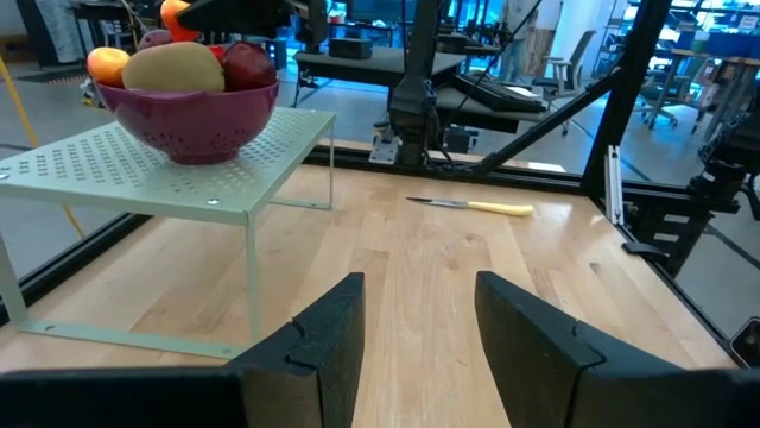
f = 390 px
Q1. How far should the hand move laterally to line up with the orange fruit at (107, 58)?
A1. Something like 0.219 meters to the left.

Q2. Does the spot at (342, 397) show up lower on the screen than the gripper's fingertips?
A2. Yes.

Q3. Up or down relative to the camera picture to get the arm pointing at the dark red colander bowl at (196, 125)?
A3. The gripper should go up.

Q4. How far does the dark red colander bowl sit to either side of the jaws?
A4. Something like 0.156 meters to the left.

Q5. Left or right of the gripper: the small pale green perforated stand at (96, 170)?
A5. That's left.

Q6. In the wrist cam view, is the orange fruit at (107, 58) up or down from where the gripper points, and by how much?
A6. Nudge it 0.070 meters up.

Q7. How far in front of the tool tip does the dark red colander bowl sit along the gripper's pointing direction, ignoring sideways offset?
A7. 0.207 meters ahead.

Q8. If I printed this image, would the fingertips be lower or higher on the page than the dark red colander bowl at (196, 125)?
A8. In the image, the fingertips appear lower than the dark red colander bowl at (196, 125).

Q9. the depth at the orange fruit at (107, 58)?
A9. Somewhere near 0.287 meters.

